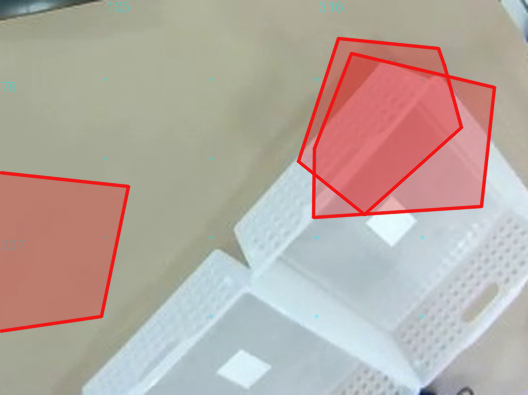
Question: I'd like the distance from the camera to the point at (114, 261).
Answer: 550 millimeters

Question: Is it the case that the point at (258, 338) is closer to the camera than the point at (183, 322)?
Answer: no

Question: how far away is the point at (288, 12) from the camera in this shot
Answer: 502 millimeters

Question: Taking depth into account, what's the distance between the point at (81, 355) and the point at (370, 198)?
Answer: 300 millimeters

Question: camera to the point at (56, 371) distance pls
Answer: 585 millimeters

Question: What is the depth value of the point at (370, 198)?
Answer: 625 millimeters

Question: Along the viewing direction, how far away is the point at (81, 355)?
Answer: 587 millimeters

